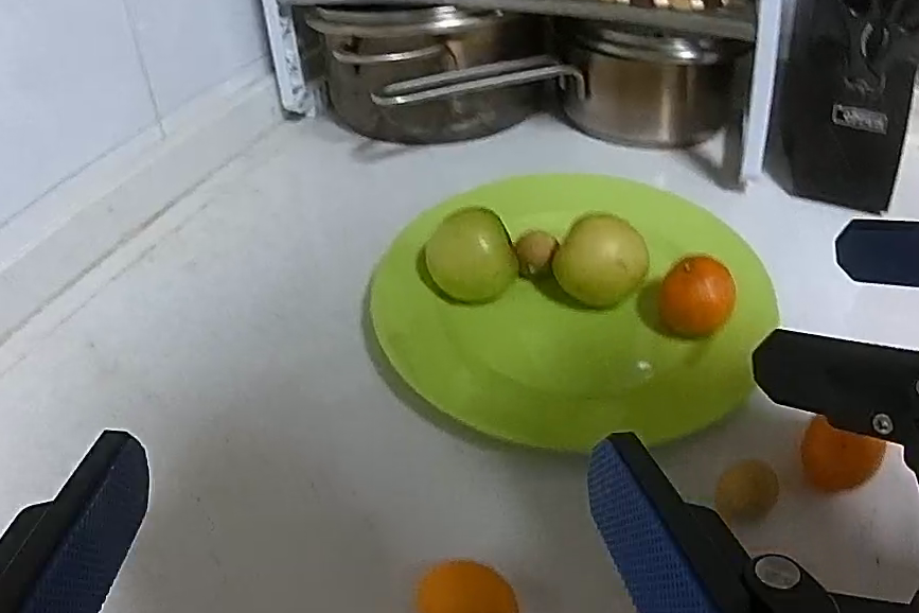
- How far does the camera sit from the green fruit @ (472, 260)? Give it in centimetres.
- 32.9 cm
- What's the z-distance of the green plate @ (543, 370) from the camera? Give it in centimetres.
- 30.6 cm
- Given the orange @ (466, 605) and the black knife block @ (849, 73), return the one farther from the camera.
- The black knife block
